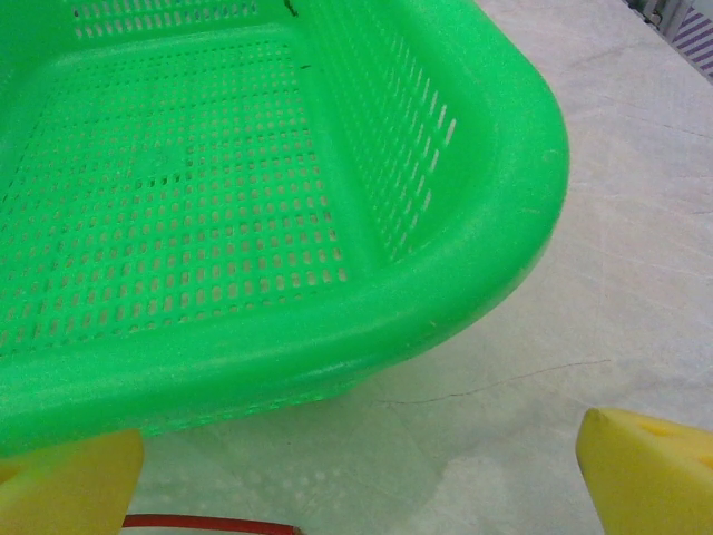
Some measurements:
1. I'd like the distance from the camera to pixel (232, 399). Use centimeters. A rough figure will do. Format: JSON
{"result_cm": 7}
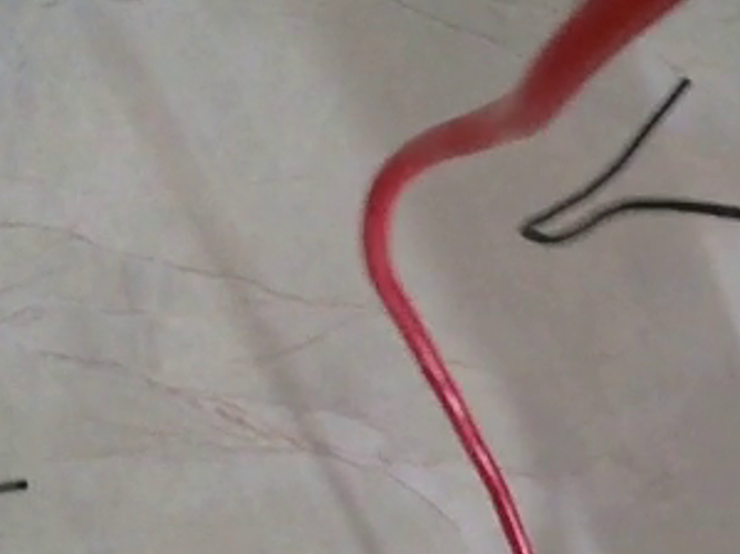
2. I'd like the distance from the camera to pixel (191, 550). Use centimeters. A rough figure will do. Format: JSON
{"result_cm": 20}
